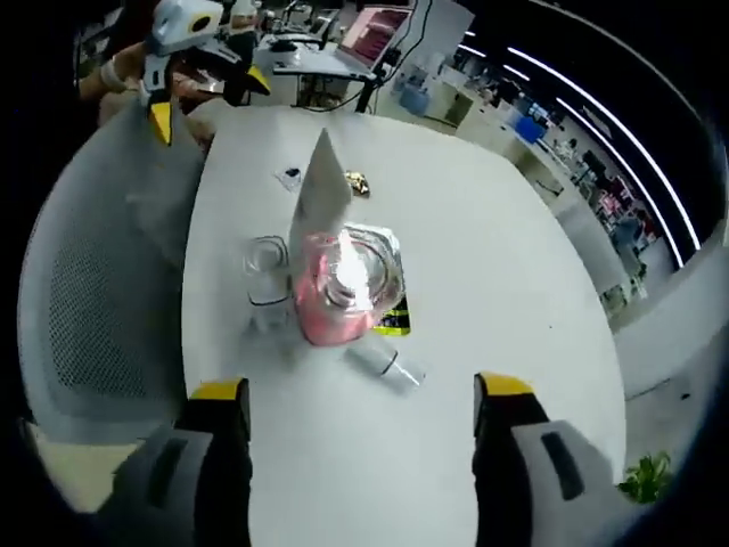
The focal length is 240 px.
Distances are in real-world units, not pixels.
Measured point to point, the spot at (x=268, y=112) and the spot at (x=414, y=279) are 52.5 cm apart.
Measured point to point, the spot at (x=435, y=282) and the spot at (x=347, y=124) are 45.0 cm apart.
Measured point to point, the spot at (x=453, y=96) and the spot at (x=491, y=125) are 120.3 cm apart.
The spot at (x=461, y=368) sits 26.6 cm from the camera.
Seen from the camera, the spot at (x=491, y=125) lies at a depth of 202.2 cm.
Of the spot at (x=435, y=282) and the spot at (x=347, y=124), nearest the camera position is the spot at (x=435, y=282).
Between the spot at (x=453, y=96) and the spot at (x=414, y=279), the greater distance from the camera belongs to the spot at (x=453, y=96).
